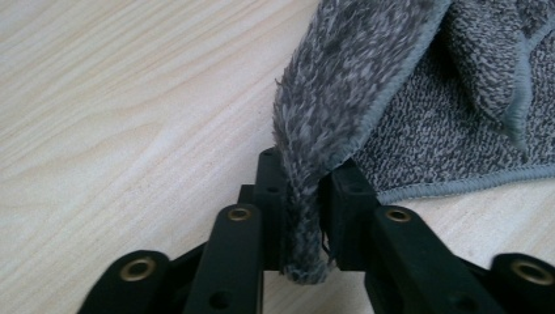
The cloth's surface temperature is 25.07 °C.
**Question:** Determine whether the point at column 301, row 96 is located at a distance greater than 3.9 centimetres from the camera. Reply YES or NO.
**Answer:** YES.

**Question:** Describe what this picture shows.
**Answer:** A black gripper is pinching the edge of a fluffy grey cloth with lighter stitched edging, above a pale wood-grain surface.

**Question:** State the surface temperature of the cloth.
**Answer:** The cloth's surface temperature is 25.07 °C.

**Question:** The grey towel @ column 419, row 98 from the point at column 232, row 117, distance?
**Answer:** 8.6 centimetres.

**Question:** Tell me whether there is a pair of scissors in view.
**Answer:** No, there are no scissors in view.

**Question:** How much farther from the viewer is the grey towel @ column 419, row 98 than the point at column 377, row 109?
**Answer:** 4.1 centimetres.

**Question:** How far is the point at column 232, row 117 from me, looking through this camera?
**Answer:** 13.4 centimetres.

